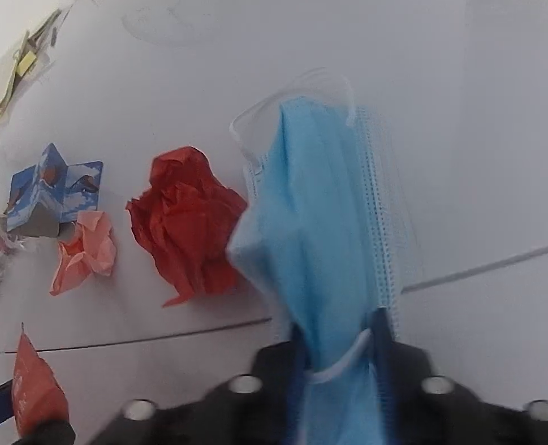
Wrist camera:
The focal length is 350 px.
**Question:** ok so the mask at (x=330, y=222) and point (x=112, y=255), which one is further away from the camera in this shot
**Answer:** Point (x=112, y=255) is the more distant one.

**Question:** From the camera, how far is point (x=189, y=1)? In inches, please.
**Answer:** About 12.5 in.

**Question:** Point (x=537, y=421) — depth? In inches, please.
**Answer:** The camera is 2.0 in from point (x=537, y=421).

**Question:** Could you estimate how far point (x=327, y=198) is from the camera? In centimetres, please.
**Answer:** I'd say 11.4 cm.

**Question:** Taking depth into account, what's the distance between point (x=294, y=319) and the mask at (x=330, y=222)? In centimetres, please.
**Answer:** 3.3 cm

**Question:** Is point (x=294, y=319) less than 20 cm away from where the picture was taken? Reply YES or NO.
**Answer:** YES.

